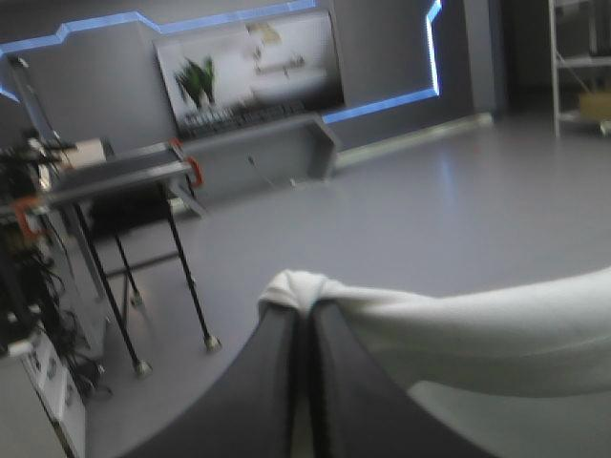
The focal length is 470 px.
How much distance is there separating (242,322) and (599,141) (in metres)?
3.751

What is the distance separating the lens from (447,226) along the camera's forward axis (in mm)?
3305

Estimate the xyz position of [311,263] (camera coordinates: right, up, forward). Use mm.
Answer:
(69, -398, 3210)

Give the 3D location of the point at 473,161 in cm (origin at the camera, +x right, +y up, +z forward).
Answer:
(168.3, 43.1, 465.6)

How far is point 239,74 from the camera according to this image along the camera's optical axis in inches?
192.84

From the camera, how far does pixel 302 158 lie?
5.210 meters

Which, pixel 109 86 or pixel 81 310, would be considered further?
pixel 109 86

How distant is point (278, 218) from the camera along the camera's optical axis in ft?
13.948

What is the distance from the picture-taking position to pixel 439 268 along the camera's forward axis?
2768 mm

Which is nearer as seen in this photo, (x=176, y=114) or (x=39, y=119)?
(x=39, y=119)

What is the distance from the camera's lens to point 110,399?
2.270 m

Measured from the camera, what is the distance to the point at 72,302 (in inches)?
98.20

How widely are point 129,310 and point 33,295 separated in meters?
0.950

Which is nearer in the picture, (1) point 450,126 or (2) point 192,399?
(2) point 192,399

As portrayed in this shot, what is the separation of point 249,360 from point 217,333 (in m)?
2.662

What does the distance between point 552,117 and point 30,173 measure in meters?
5.436

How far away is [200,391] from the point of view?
2170 millimetres
